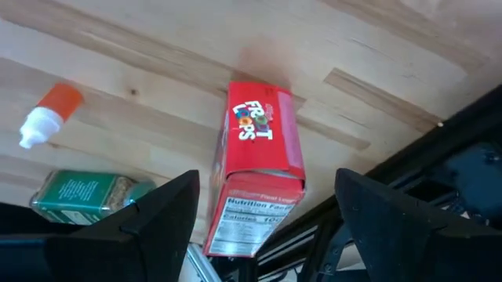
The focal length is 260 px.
Q1. Using a depth slice that isolates whichever of the green-capped spice jar @ (81, 196) and the orange-capped bottle @ (58, 105) is nearer, would the slice contain the orange-capped bottle @ (58, 105)?
A1. yes

Q2. If you cut the photo in half but wanted to keep the green-capped spice jar @ (81, 196), which half would you throw away, left or right?
A2. right

Q3. Gripper shoves the orange-capped bottle @ (58, 105) sideways, camera view: which way does it go, right or left?
A3. left

Q4. If you cropped rows off the bottom of the photo one at a time, which of the green-capped spice jar @ (81, 196) or the orange-capped bottle @ (58, 105) would disappear first?
A4. the green-capped spice jar

Q5. Reading the picture as a north-up map, is the green-capped spice jar @ (81, 196) further south than the orange-capped bottle @ (58, 105)?
A5. yes

Q6. Moving the green-capped spice jar @ (81, 196) away from the photo's centre by pulling: which side is the puller on, right or left?
A6. left

